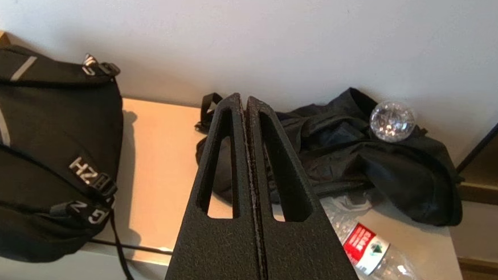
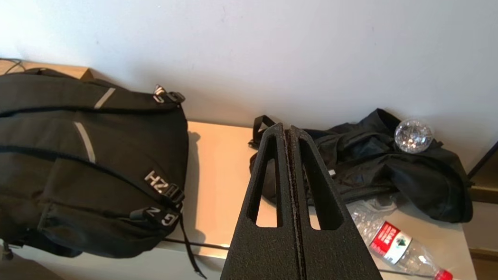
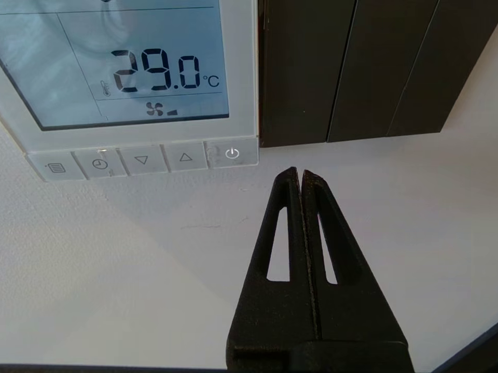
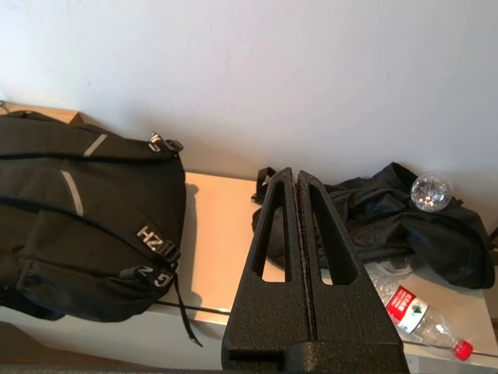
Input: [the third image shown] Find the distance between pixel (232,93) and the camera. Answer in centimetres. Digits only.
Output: 11.1
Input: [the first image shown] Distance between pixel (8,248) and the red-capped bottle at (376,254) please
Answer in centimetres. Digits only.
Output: 54.0
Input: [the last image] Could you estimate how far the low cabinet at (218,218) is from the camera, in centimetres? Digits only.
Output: 76.1
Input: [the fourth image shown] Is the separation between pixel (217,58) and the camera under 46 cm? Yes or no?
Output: no
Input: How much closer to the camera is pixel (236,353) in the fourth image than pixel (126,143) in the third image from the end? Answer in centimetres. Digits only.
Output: 47.3
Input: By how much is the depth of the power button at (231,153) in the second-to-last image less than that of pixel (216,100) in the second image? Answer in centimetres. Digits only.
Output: 66.2
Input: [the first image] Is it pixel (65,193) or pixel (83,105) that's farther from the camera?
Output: pixel (83,105)
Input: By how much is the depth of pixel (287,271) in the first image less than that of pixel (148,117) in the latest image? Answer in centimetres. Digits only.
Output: 68.6
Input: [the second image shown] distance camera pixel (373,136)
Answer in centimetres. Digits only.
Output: 65.4
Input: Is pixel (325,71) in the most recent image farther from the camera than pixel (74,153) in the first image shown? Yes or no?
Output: yes
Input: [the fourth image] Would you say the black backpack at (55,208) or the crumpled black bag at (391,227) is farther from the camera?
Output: crumpled black bag
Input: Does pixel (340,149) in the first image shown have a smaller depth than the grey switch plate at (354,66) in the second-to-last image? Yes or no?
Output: no
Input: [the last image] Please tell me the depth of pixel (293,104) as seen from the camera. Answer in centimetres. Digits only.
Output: 66.0
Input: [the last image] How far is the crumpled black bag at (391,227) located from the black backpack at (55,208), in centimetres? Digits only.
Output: 54.4
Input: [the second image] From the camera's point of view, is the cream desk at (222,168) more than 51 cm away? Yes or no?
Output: yes
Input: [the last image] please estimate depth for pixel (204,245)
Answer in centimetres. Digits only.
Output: 71.6
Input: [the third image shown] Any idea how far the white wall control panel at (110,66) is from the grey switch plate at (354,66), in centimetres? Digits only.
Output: 7.8
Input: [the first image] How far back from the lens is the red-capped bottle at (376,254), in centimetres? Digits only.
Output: 61.6
